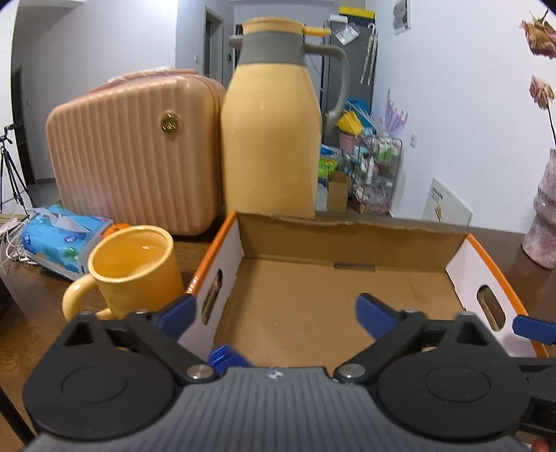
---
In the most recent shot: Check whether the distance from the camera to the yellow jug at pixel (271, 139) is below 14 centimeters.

No

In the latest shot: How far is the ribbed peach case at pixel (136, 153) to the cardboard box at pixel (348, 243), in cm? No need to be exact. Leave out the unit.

31

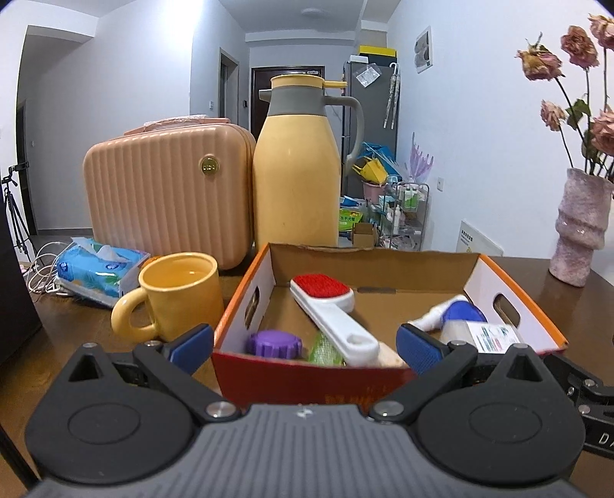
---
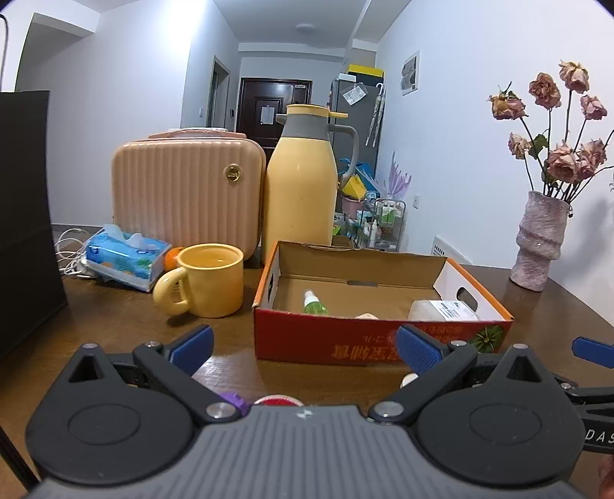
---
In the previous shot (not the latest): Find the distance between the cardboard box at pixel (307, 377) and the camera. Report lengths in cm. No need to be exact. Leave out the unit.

20

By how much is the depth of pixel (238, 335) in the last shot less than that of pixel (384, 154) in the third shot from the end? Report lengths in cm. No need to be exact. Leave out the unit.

134

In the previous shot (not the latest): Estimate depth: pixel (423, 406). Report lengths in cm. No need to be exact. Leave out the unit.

6

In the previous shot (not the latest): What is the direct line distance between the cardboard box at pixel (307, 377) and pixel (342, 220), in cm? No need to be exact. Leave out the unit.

249

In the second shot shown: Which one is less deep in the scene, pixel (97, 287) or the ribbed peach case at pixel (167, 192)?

pixel (97, 287)

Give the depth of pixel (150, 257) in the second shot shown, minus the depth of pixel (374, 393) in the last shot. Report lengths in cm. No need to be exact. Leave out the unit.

14

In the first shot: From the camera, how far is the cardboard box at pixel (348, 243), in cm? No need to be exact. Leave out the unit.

32

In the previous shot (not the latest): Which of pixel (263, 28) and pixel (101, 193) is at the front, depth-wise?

pixel (101, 193)

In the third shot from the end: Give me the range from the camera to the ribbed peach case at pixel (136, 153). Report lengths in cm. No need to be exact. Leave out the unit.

30

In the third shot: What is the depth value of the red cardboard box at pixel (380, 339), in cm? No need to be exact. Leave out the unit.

30

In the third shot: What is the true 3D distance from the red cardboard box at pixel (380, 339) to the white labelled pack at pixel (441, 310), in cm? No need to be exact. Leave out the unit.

10

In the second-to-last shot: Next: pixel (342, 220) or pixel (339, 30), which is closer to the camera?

pixel (342, 220)

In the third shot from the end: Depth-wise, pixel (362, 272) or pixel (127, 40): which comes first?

pixel (362, 272)

